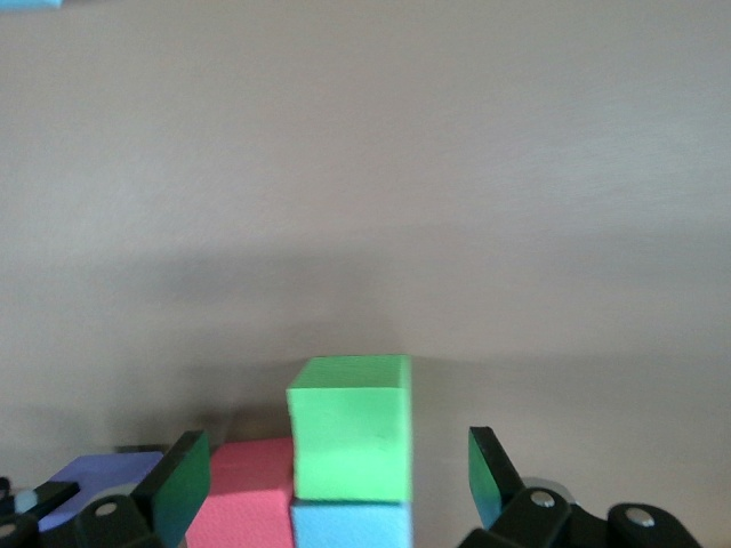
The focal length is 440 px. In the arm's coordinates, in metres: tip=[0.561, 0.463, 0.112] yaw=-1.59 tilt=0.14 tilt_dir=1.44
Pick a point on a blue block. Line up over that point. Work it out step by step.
Blue block: pixel (348, 525)
Spot straight below the gripper: (362, 380)
Gap right in the picture ≈ -0.007 m
Gap up in the picture ≈ -0.075 m
Picture right, in the arm's axes = (cos(yaw), sin(yaw)) = (cos(-1.59), sin(-1.59)) = (-0.019, -1.000)
Picture up, in the arm's axes = (-sin(yaw), cos(yaw)) = (1.000, -0.019)
Move = gap right × picture right + gap up × picture up = -0.007 × (-0.019, -1.000) + (-0.075) × (1.000, -0.019) = (-0.075, 0.008) m
New position = tip + move = (0.561, 0.463) + (-0.075, 0.008) = (0.486, 0.471) m
Length of the move = √((-0.075)² + 0.008²) = 0.075 m
Lined up before the move (within 0.02 m)? 0.075 ≥ 0.02, so no
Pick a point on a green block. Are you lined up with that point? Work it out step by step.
Green block: pixel (351, 425)
Spot straight below the gripper: (362, 380)
Gap right in the picture ≈ -0.005 m
Gap up in the picture ≈ -0.021 m
Picture right, in the arm's axes = (cos(yaw), sin(yaw)) = (cos(-1.59), sin(-1.59)) = (-0.019, -1.000)
Picture up, in the arm's axes = (-sin(yaw), cos(yaw)) = (1.000, -0.019)
Move = gap right × picture right + gap up × picture up = -0.005 × (-0.019, -1.000) + (-0.021) × (1.000, -0.019) = (-0.021, 0.005) m
New position = tip + move = (0.561, 0.463) + (-0.021, 0.005) = (0.540, 0.468) m
Length of the move = √((-0.021)² + 0.005²) = 0.022 m
Lined up (within 0.02 m)? 0.022 ≥ 0.02, so no
